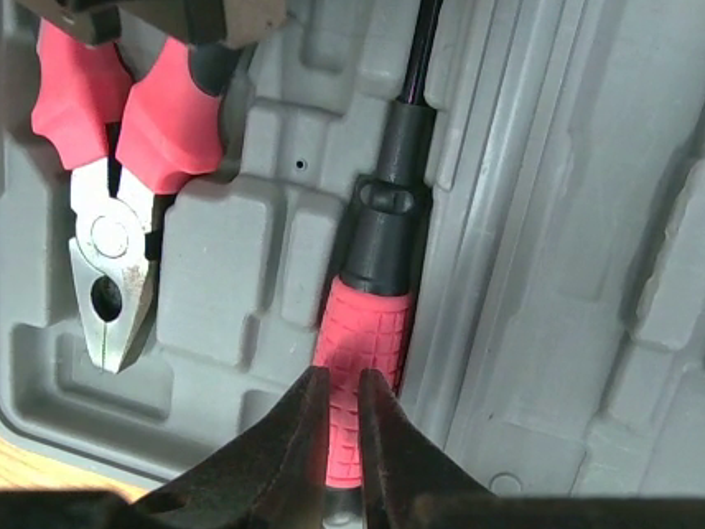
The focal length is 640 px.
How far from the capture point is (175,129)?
0.147 metres

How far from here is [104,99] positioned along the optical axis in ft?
0.508

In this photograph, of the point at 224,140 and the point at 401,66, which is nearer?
the point at 401,66

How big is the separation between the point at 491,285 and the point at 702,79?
0.060m

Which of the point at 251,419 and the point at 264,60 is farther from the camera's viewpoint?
the point at 251,419

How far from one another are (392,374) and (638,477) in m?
0.069

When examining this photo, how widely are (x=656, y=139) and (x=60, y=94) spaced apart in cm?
13.3

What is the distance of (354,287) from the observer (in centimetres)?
14.3

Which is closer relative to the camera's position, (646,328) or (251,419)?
(646,328)

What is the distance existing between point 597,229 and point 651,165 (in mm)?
18

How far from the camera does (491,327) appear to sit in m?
0.139

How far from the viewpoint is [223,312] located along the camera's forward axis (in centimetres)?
16.0

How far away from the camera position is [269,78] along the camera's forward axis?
0.498ft

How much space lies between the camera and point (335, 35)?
0.145 meters

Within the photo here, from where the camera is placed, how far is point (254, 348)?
16.3 centimetres

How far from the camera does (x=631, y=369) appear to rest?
0.146 meters

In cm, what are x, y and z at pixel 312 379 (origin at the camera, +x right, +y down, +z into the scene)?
(-0.8, 2.4, 13.5)

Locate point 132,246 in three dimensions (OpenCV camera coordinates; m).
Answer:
(-0.054, -0.004, 0.159)

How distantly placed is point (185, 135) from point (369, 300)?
56mm

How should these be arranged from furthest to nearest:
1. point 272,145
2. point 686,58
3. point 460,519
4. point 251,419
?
point 251,419
point 272,145
point 686,58
point 460,519

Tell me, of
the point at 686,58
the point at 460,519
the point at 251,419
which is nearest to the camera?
the point at 460,519

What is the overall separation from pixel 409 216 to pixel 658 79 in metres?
0.059

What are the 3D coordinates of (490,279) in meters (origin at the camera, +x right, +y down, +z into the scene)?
(0.029, 0.003, 0.136)
